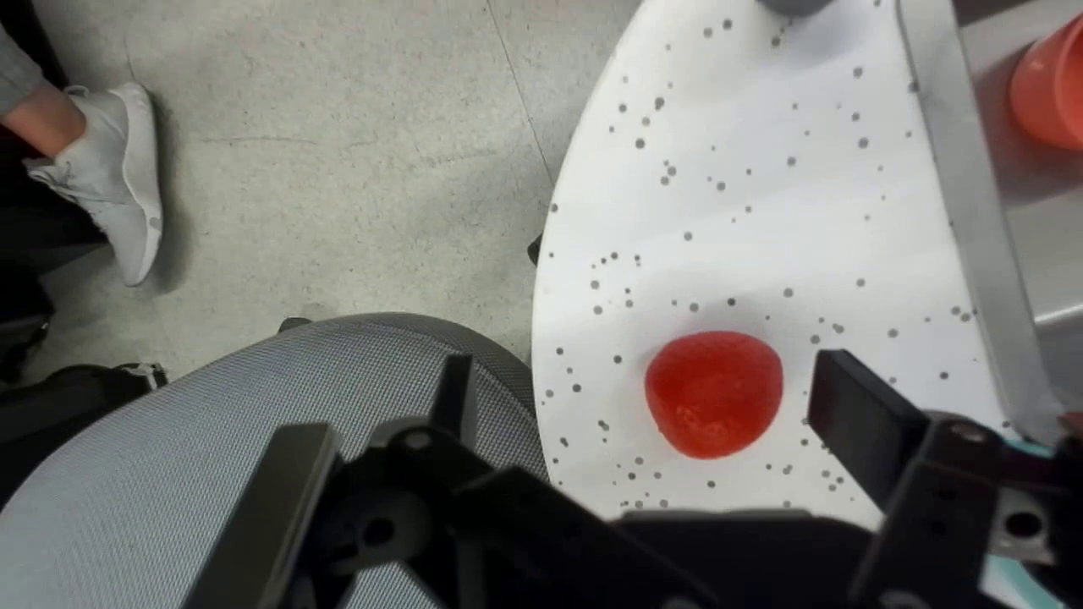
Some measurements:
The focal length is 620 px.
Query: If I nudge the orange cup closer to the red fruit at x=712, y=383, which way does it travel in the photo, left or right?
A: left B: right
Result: A
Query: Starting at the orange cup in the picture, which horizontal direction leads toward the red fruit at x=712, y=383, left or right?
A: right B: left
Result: B
